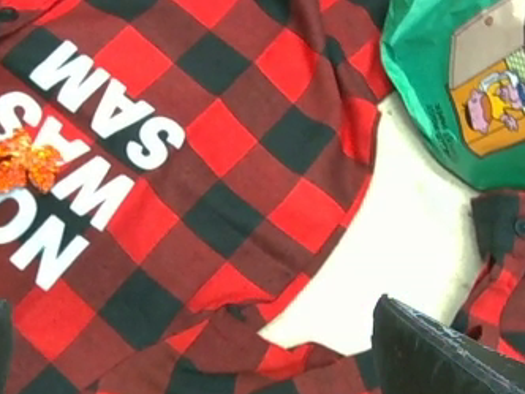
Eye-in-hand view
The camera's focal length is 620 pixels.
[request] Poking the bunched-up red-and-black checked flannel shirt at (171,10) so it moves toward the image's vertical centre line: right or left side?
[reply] left
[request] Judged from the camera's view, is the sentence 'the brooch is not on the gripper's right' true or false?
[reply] true
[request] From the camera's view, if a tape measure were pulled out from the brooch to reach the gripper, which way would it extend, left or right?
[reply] right
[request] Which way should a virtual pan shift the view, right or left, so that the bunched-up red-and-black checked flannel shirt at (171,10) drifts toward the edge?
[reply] right
